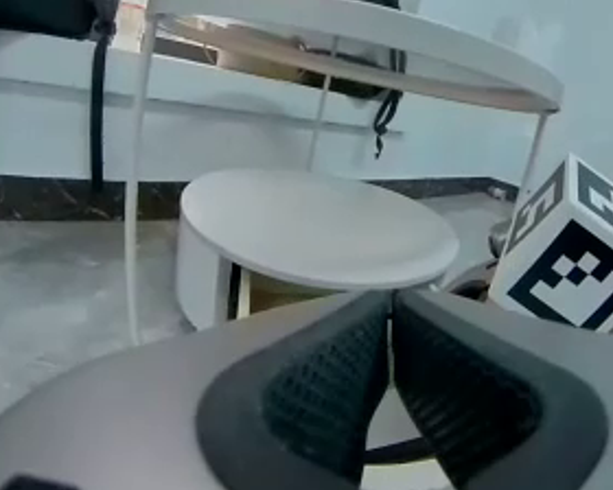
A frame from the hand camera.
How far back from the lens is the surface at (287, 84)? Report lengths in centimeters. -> 82 centimeters.
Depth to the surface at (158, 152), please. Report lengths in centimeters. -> Around 76 centimeters.
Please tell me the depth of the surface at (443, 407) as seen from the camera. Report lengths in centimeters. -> 9 centimeters, roughly.
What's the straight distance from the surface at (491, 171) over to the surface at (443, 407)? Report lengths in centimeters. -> Somewhere around 200 centimeters.
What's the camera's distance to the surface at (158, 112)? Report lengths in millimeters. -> That's 716 millimeters.
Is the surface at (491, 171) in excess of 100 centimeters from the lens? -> Yes.
